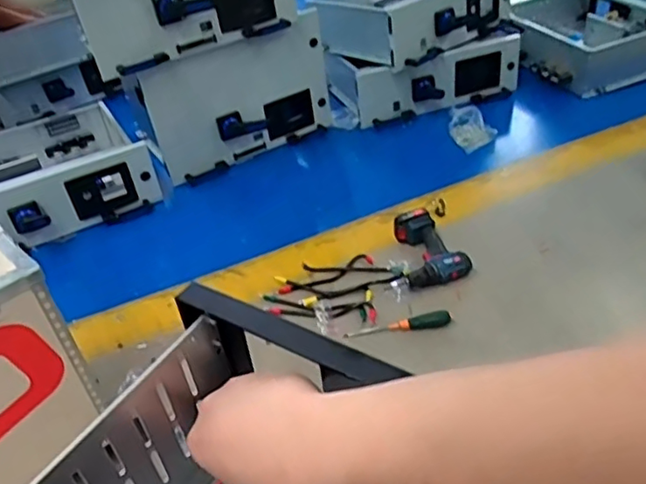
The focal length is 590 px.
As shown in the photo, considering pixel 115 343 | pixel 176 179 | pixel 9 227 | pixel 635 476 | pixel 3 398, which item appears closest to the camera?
pixel 635 476

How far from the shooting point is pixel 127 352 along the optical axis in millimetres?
1284

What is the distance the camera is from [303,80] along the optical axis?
188.1 centimetres

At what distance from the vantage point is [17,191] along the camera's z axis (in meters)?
1.546

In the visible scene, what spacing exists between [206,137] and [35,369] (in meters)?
1.033

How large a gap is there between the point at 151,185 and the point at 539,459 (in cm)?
158.0

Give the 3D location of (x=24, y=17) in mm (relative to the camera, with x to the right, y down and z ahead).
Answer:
(-1068, -804, 2109)

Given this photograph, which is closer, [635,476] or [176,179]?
[635,476]

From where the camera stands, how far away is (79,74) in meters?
2.252

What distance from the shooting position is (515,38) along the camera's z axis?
1.967m

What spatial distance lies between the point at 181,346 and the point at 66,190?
1342mm

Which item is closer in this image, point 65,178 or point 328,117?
point 65,178

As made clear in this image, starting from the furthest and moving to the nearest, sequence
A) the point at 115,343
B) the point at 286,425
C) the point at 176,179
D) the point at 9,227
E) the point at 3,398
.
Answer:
the point at 176,179 → the point at 9,227 → the point at 115,343 → the point at 3,398 → the point at 286,425

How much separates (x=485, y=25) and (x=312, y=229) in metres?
0.975

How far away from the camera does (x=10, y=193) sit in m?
1.541

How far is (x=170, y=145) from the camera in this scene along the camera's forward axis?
5.629 ft

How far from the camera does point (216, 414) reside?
0.384 m

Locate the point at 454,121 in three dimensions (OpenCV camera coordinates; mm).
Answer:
(410, -374, 1845)

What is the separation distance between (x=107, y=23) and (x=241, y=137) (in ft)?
1.670

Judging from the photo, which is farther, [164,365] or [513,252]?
[513,252]

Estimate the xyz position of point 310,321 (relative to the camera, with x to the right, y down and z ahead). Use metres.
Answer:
(-0.027, 0.176, 1.317)

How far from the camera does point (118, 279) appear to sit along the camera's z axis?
1708 mm

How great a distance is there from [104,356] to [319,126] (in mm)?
1038
